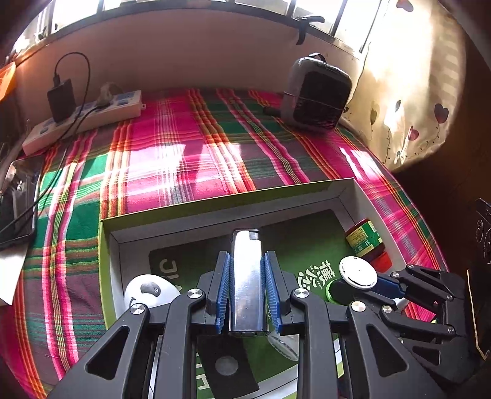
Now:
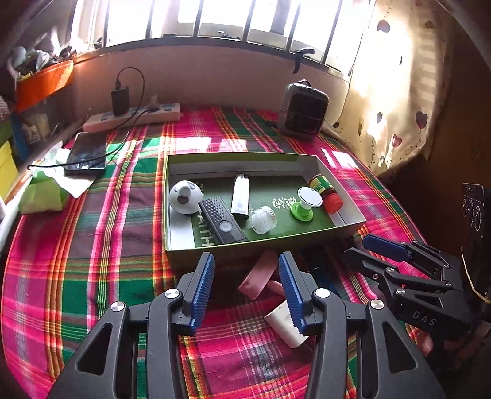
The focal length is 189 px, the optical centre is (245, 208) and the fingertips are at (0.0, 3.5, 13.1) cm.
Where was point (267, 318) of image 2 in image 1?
out of view
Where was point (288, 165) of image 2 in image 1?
[312, 198]
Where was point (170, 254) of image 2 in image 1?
out of view
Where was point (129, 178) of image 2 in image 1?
[62, 254]
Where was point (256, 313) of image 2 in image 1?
out of view
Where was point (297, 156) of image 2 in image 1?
[329, 184]
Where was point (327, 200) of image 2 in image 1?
[376, 263]
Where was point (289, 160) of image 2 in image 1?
[316, 190]
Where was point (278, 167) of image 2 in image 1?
[298, 202]
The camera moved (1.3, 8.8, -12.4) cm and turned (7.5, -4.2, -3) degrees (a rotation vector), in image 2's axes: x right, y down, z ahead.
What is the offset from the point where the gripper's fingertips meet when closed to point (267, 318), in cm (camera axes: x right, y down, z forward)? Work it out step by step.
In image 1: out of view, so can't triangulate
Estimated depth ≈ 14.1 cm
Right of the camera ≈ 1.9 cm
Down from the camera ≈ 9.3 cm
From the fingertips = (right, down, depth) - fingertips = (1.9, 9.3, 14.1) - (0.0, 3.5, 13.1) = (1.9, 5.8, 1.0) cm
Is that point where the fingertips would close? no
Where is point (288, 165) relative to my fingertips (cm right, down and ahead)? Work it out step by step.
In image 1: (312, 198)
Lens distortion: small
Corrected for the turn = (312, 198) rotated by (-7.5, 4.2, 3) degrees = (328, 227)
Disparity in y = 227 - 165 = 62 px
Pixels from centre = 227 - 208 = 19 px
Depth = (focal length × move down - pixels from centre × move ahead) / disparity = (189 × 8.8 - 19 × (-12.4)) / 62 = (1663.2 - (-235.6)) / 62 = 1898.8 / 62 = 30.6 cm
Right of the camera ≈ 7.2 cm
Down from the camera ≈ -7.2 cm
From the fingertips = (right, down, depth) - fingertips = (7.2, -7.2, 30.6) - (0.0, 3.5, 13.1) = (7.2, -10.7, 17.5) cm
Is that point where the fingertips would close? no
